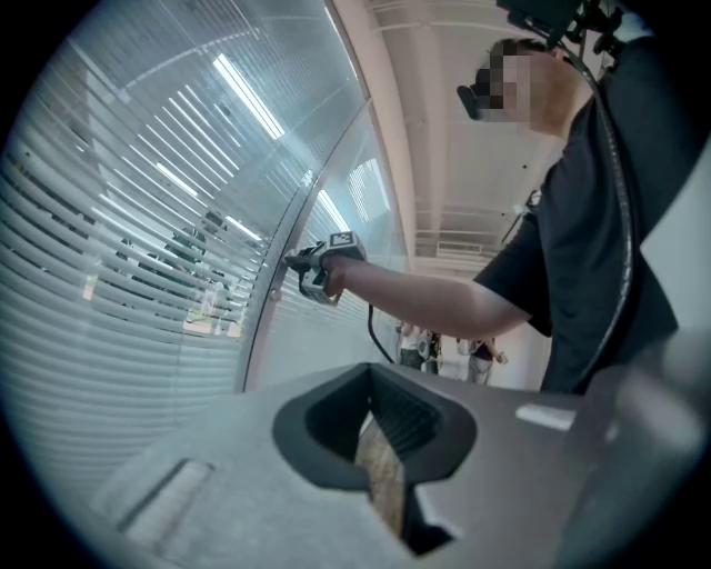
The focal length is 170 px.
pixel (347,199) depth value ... 29.4 inches
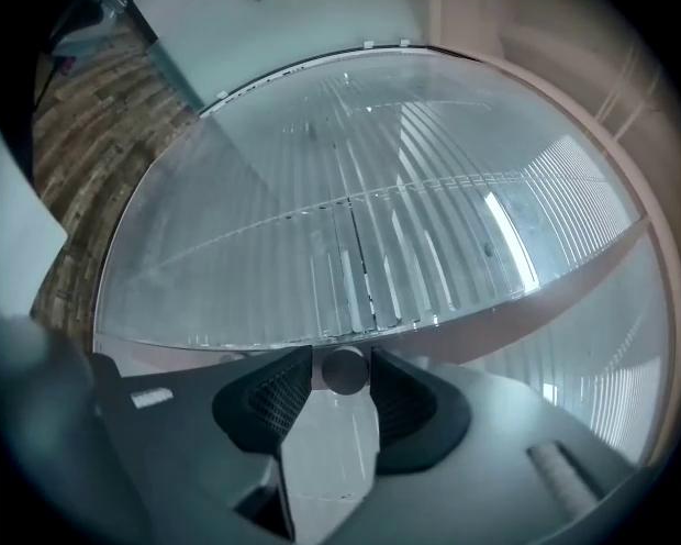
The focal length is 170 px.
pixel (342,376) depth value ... 4.0 inches
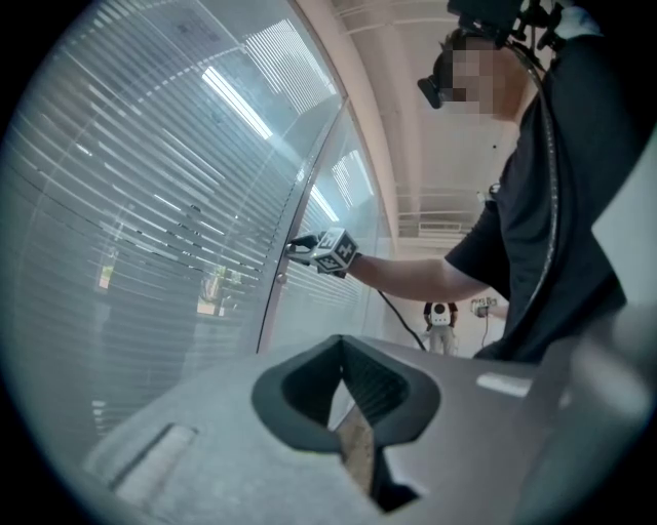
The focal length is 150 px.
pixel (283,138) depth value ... 17.5 inches
